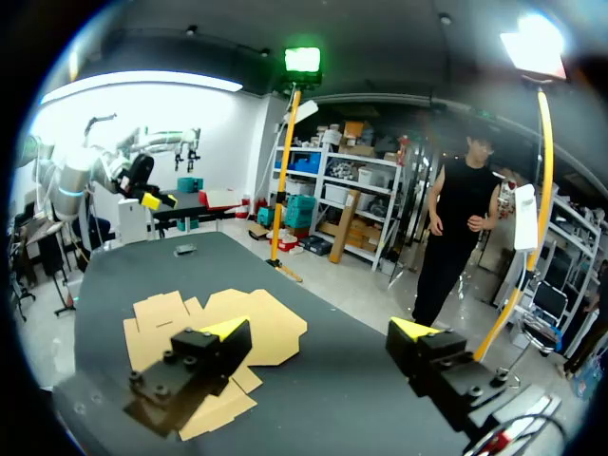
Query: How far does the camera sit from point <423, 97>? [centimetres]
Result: That's 201.5 cm.
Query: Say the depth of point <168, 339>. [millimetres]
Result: I'd say 289 mm.
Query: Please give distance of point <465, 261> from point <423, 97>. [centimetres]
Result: I'd say 252.7 cm.
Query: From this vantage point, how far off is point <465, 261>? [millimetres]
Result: About 1039 mm from the camera.
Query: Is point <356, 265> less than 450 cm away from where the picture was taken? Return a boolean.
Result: True
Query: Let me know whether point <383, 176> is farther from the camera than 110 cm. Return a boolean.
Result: True
